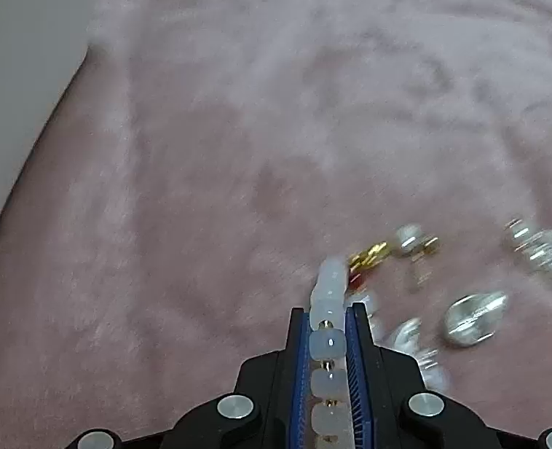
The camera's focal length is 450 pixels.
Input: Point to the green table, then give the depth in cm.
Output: Green table not visible.
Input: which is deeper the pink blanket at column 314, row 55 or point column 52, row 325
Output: pink blanket at column 314, row 55
